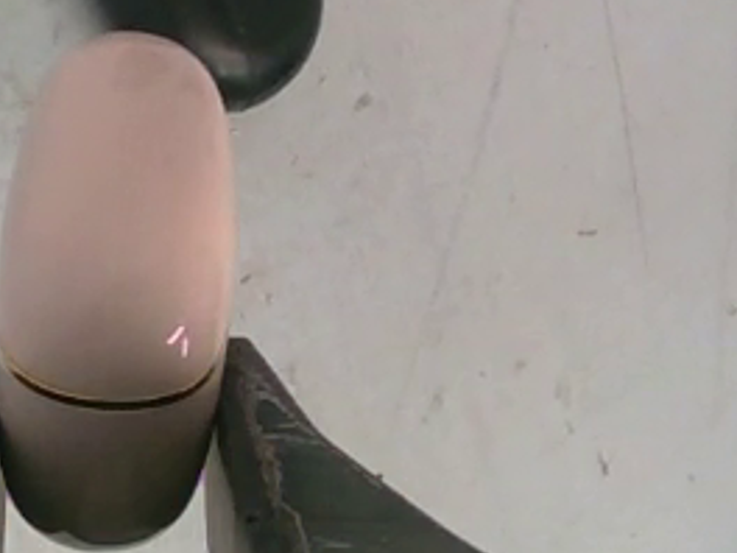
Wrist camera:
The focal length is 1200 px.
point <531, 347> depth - 28.8 centimeters
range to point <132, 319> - 10.6 centimeters
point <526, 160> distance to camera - 27.7 centimeters
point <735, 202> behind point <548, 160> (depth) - 4.9 centimeters
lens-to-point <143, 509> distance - 11.6 centimeters
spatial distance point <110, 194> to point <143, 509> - 3.1 centimeters
